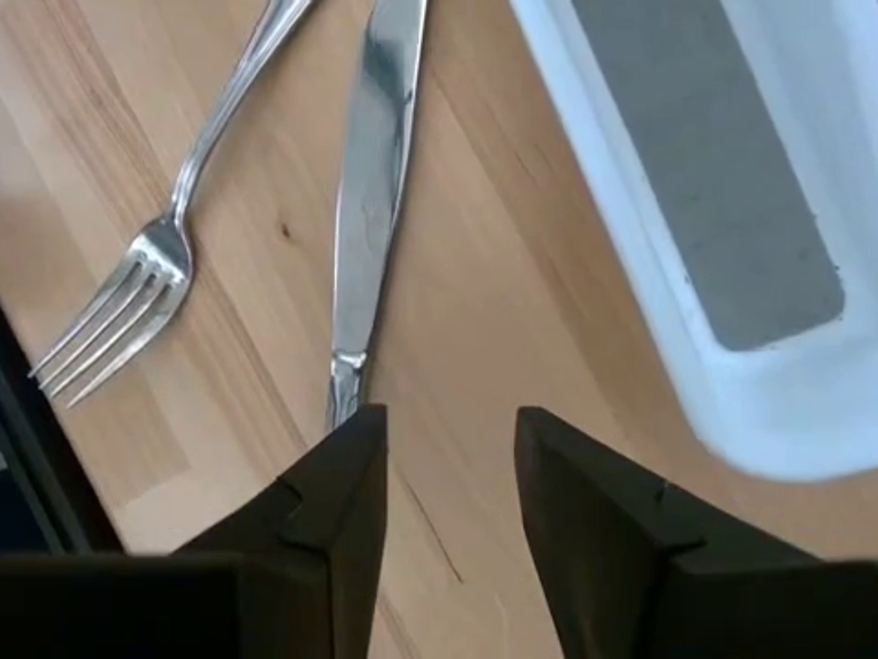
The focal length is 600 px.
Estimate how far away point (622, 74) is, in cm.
15.6
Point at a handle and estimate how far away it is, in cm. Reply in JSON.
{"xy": [260, 52], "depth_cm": 18.6}
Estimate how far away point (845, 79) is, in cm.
14.3
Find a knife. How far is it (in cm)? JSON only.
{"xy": [381, 107], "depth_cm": 17.7}
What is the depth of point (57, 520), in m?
0.230
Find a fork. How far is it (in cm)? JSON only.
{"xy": [141, 293], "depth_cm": 20.8}
